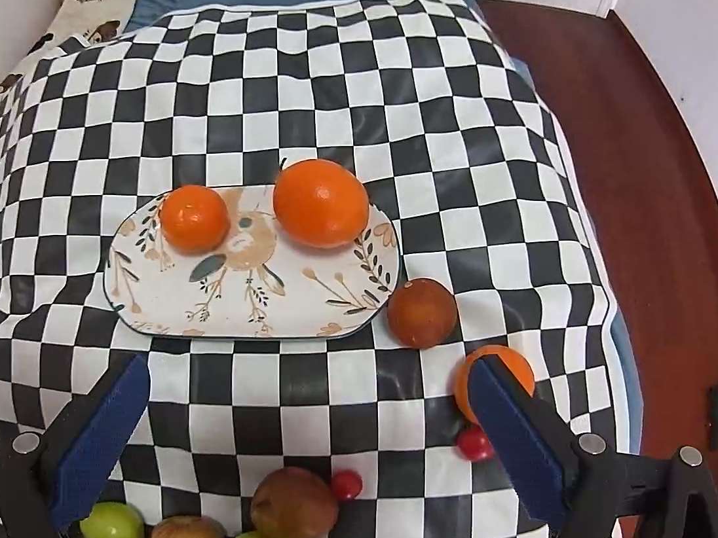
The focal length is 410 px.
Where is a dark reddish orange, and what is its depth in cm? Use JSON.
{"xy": [420, 311], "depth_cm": 29.2}
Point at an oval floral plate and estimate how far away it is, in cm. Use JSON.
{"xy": [257, 310], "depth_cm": 34.9}
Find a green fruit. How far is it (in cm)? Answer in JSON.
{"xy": [111, 527], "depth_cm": 25.8}
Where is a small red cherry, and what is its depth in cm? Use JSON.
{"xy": [347, 485], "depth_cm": 27.4}
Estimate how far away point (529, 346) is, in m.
0.291
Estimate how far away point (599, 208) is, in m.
1.145
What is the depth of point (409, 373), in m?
0.308
